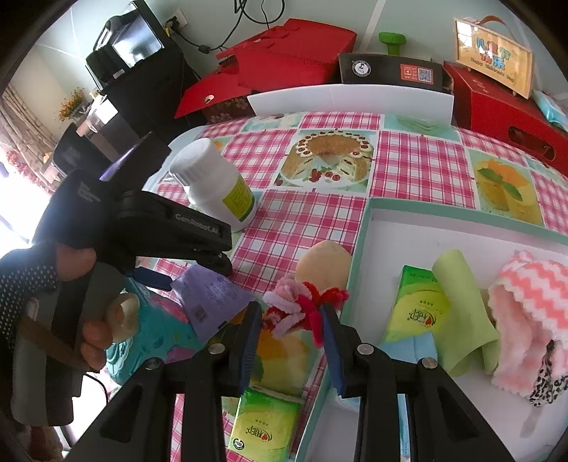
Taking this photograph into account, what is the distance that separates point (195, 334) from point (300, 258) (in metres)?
0.122

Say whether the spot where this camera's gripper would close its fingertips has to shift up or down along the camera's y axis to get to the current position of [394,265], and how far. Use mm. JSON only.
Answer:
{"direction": "up", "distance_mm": 24}

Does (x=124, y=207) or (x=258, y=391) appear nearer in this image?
(x=124, y=207)

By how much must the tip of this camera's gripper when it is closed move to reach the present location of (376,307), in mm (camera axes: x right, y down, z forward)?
(67, 8, 26)

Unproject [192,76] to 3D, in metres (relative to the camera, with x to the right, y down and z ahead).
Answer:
(-0.333, -0.604, 0.521)

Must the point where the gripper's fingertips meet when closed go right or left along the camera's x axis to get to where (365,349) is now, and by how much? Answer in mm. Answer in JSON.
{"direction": "right", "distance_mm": 28}

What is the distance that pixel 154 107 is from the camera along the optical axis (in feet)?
1.542

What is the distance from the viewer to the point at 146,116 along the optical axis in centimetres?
46.3

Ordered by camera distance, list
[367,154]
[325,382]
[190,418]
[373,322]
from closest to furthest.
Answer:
[190,418] → [325,382] → [373,322] → [367,154]

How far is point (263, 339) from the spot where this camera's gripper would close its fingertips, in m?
0.063

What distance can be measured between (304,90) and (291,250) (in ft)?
1.036

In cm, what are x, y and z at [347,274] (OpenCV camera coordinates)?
(4.6, 1.8, 16.6)

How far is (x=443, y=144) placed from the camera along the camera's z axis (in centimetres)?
20.4

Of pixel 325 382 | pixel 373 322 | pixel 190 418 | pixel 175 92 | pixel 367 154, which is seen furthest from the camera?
pixel 175 92

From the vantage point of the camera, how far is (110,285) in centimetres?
8.4

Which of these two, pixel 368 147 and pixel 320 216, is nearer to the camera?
pixel 320 216

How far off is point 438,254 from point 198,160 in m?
0.218

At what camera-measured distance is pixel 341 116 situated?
28.0 centimetres

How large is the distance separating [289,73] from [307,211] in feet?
0.978

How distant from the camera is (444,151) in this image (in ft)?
0.652

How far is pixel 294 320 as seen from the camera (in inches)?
4.76

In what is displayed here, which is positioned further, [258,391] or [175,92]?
[175,92]

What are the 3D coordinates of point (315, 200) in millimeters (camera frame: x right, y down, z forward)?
(29, -53, 226)

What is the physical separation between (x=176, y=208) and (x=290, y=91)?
0.365 m

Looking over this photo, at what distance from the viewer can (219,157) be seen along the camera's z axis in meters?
0.179

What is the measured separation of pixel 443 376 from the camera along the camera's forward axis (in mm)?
54

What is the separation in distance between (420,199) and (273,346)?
196mm
